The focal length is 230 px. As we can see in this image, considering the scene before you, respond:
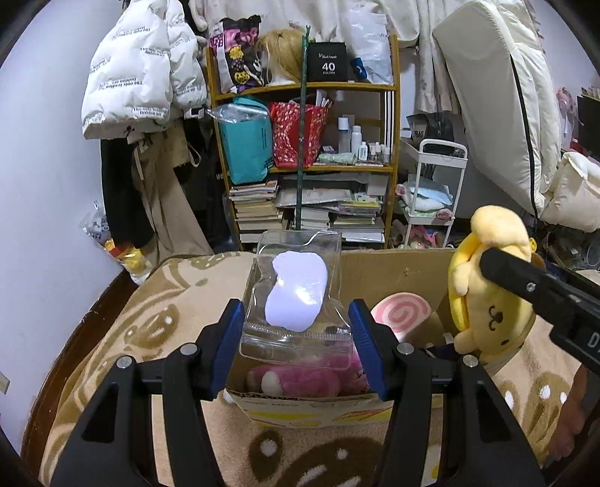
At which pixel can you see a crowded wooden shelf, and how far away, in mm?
[356, 168], 823 mm

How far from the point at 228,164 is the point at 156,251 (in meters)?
0.492

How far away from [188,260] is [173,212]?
520mm

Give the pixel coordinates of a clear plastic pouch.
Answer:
[296, 300]

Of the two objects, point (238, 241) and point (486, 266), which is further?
point (238, 241)

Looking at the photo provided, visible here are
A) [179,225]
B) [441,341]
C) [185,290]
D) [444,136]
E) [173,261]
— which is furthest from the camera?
[179,225]

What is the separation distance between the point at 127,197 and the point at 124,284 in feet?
1.723

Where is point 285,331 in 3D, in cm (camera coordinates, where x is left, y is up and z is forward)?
(0.6, -4.3, 10.8)

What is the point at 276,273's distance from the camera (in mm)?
118

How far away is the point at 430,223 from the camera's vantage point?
0.742 metres

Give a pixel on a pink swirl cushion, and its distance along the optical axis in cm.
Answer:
[401, 311], 22.5 cm

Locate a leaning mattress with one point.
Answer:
[499,94]

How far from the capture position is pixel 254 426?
0.174 metres

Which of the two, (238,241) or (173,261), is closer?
(173,261)

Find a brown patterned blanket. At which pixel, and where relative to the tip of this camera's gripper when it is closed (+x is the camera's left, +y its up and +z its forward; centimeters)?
(158, 322), offset (20.8, -8.3, 15.8)

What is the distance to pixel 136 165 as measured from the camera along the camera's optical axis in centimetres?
67.0

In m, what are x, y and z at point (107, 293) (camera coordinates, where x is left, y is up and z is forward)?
(0.928, -0.244, 0.837)

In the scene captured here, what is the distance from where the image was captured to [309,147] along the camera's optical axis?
2.602 feet

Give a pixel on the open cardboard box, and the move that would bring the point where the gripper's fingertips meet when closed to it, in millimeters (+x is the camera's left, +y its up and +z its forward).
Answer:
[394,262], offset (-105, 15, 103)

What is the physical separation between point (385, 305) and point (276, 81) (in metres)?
0.863

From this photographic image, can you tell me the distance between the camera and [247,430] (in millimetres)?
170

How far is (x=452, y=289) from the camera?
12.0 centimetres

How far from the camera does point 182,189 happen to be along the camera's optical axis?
873 mm
